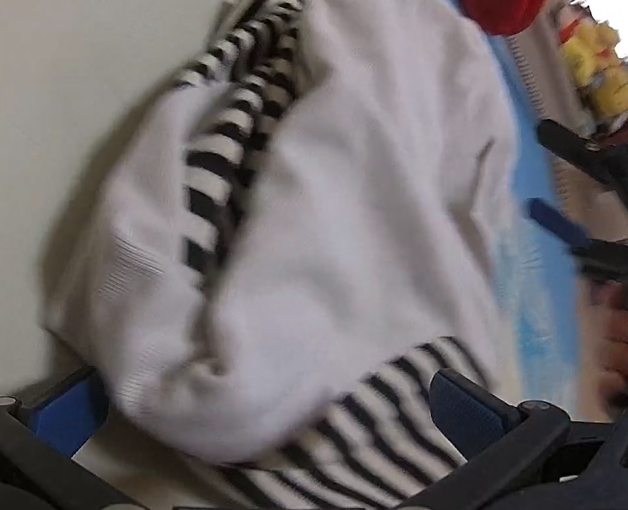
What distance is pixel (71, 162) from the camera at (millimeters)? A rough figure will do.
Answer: ~174 mm.
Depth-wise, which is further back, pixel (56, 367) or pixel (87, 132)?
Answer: Pixel (87, 132).
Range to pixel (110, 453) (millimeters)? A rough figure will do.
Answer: ~157 mm.
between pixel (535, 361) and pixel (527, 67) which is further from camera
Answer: Pixel (527, 67).
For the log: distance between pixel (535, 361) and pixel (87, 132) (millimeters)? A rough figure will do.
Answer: ~803 mm.
